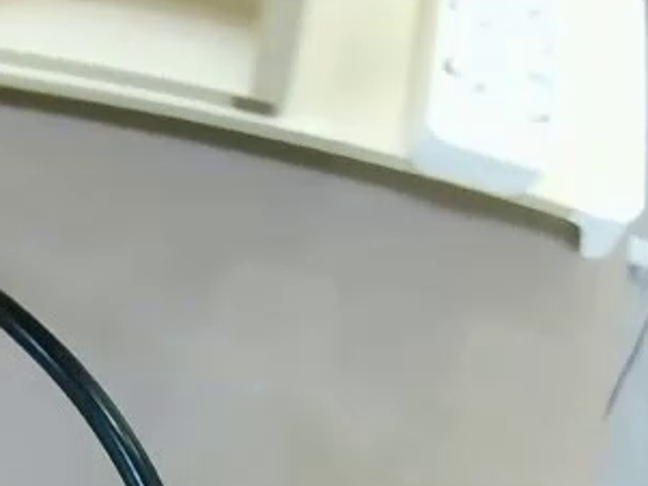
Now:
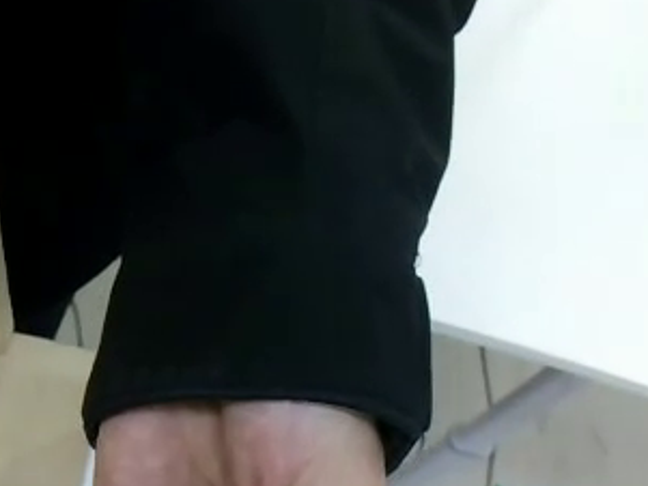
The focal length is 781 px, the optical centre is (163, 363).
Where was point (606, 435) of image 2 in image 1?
out of view
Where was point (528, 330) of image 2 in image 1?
out of view
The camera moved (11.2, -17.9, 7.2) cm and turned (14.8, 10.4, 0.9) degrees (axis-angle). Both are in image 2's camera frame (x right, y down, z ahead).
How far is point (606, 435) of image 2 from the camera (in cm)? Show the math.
Same point in image 1: out of view, so can't triangulate
Depth by eye ≈ 151.0 cm
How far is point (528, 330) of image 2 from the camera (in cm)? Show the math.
Same point in image 1: out of view, so can't triangulate
Depth by eye ≈ 53.8 cm
